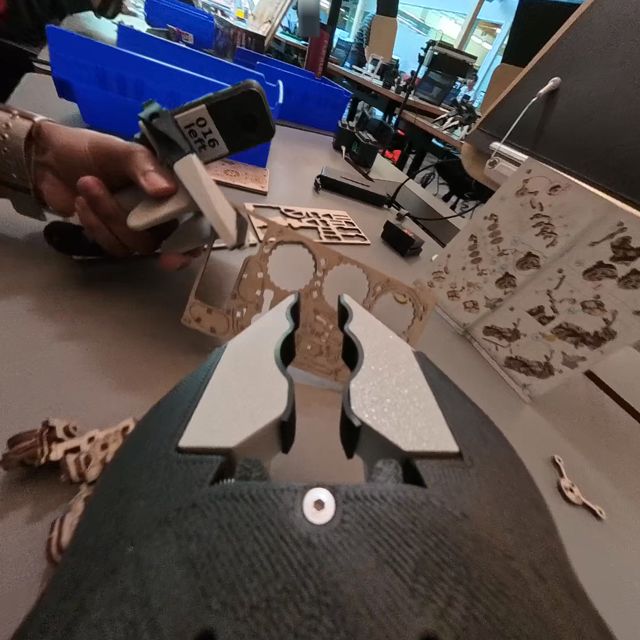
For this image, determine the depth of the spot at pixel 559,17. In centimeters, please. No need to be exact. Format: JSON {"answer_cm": 116}
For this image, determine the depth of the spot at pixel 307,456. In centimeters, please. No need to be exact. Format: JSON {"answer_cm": 17}
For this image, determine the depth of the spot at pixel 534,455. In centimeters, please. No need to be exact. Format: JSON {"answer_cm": 22}
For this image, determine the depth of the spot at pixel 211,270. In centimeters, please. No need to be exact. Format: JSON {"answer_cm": 27}
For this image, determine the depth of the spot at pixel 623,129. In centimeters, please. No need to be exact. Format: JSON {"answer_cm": 24}
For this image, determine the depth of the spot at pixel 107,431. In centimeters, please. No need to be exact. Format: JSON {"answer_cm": 13}
